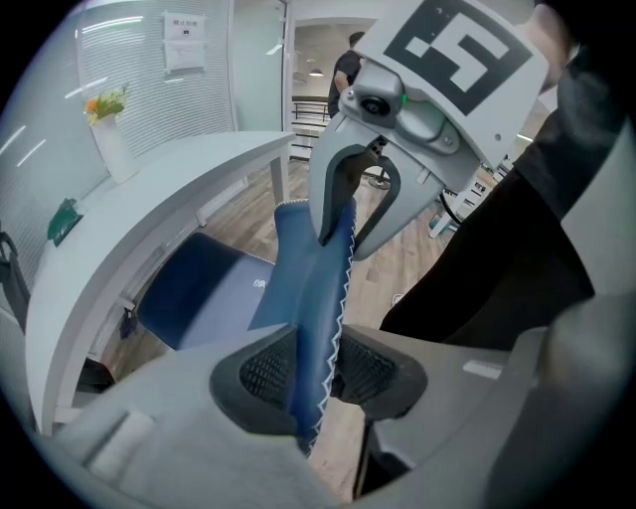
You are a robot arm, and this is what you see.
[request] What's the distance to the spot at column 395, row 296 from the camera position? Roughly is fine.
[reply] ~885 millimetres.
[request] Quick one: the spot at column 315, row 127 nearer the lens than the backrest @ column 316, row 268? True or false?
[reply] False.
[request] Pick the farther one: the spot at column 428, row 196 or the spot at column 312, row 280.
[reply] The spot at column 312, row 280.
[request] which is deeper the spot at column 269, row 129 or the spot at column 340, row 305
[reply] The spot at column 269, row 129.
[request] The spot at column 366, row 156 — depth? Roughly is fine.
[reply] ~102 millimetres.
[request] Give me the direct distance from the backrest @ column 316, row 268 to the spot at column 315, row 127. Roughly is fine.
[reply] ~2559 millimetres.
